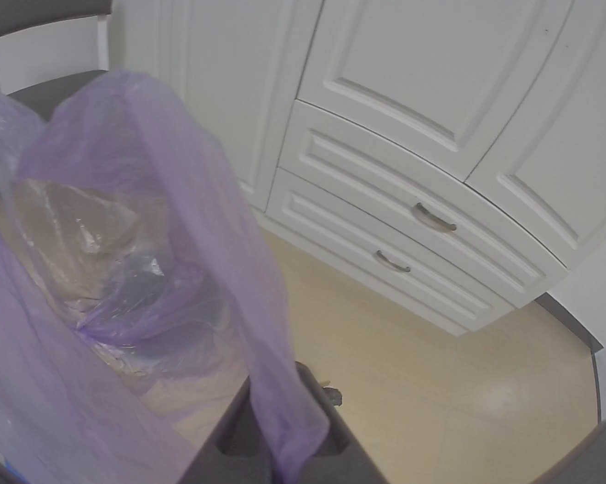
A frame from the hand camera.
Of pixel (x=427, y=83) and pixel (x=401, y=322), the camera is closer to pixel (x=427, y=83).
The camera's distance to pixel (x=444, y=304) comes out to 669 mm.
The estimated depth of pixel (x=415, y=184) from the camera is 487 mm.
